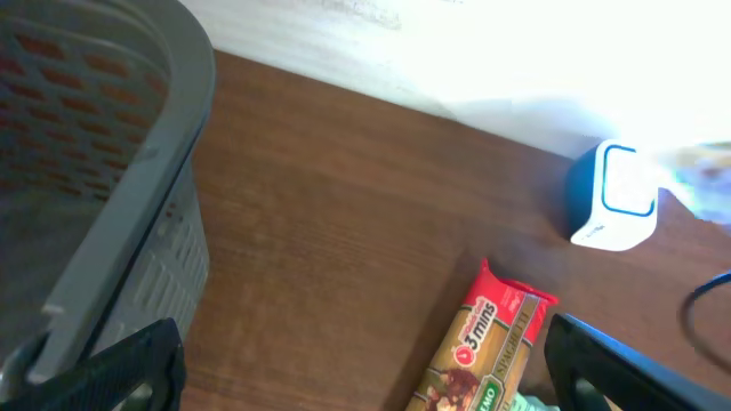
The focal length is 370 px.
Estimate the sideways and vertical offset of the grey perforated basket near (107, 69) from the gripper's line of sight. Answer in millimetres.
Left by 158 millimetres / up by 49 millimetres
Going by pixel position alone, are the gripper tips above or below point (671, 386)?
Above
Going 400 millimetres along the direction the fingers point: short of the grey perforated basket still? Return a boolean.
False
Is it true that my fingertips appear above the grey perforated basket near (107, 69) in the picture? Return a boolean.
False
